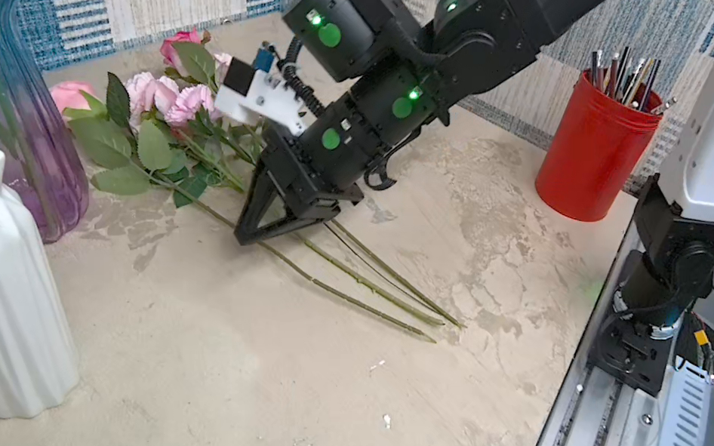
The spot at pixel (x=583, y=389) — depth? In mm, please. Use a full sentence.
The camera depth at the spot at pixel (x=583, y=389) is 443 mm.
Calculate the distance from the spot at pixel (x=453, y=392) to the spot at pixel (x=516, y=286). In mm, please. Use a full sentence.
The distance from the spot at pixel (x=453, y=392) to the spot at pixel (x=516, y=286) is 156 mm.
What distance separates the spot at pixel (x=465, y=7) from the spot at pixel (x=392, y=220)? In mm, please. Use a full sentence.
The distance separating the spot at pixel (x=465, y=7) and the spot at pixel (x=392, y=220) is roughly 277 mm.
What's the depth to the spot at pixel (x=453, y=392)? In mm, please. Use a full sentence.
The z-distance from the camera to the spot at pixel (x=453, y=392) is 427 mm.
